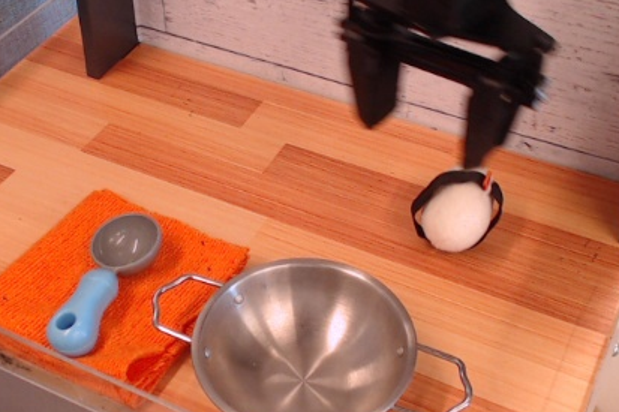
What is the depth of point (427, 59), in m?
0.41
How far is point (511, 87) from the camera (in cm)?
38.3
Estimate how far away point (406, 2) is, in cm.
38.6
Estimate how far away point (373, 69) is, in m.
0.42
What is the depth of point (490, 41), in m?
0.37
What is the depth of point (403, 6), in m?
0.39
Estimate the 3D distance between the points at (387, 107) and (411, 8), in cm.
7.1
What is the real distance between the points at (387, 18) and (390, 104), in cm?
4.7
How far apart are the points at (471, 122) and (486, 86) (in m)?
0.02
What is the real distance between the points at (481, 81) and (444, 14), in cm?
3.3
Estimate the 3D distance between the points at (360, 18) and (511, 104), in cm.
8.0
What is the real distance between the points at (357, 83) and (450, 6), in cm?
6.9
